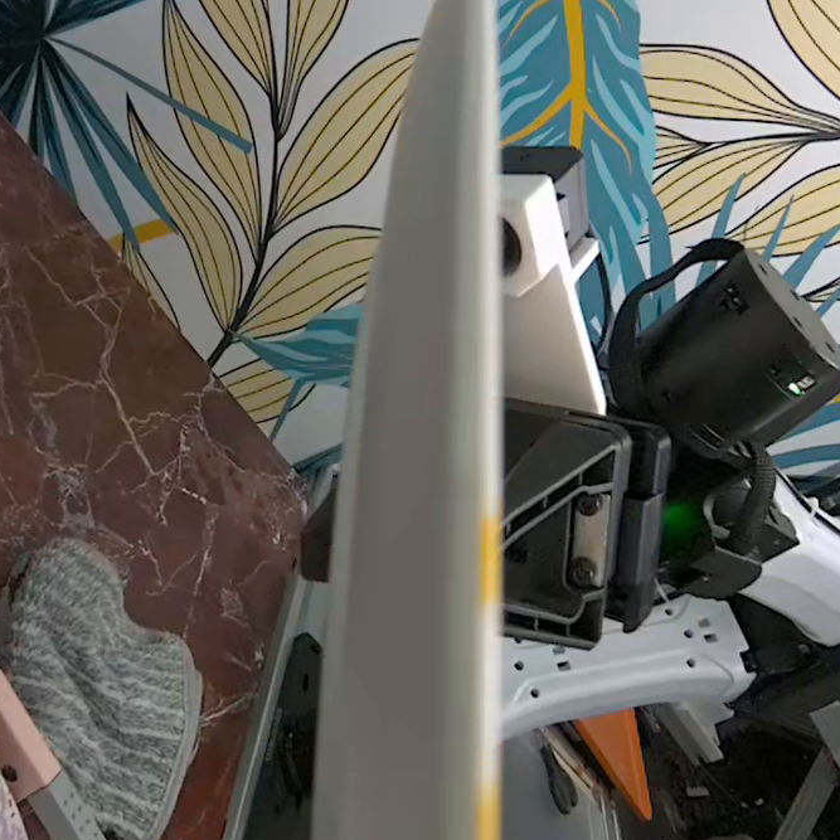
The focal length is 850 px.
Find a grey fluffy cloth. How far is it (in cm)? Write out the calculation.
Location: (108, 684)
Opposite edges: (29, 556), (178, 790)
Apparent span = sqrt((178 - 29)^2 + (790 - 556)^2) = 277 px
Actual span: about 14.8 cm
Distance = focal length * actual span / apparent span = 850 * 14.8 / 277 = 45.4 cm
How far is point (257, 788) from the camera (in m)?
0.577
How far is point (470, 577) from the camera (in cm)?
6.4
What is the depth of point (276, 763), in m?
0.595
